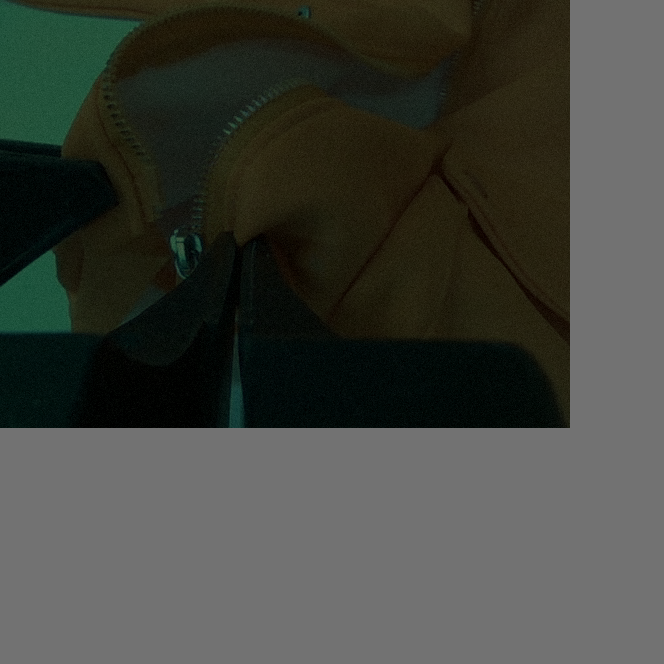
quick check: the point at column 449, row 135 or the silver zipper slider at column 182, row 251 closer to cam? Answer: silver zipper slider at column 182, row 251
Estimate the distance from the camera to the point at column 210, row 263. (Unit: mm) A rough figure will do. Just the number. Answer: 116
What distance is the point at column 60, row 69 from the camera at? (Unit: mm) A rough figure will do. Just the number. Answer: 477
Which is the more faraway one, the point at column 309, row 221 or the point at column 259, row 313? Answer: point at column 309, row 221
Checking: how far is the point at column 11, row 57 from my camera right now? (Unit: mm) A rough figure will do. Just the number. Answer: 521
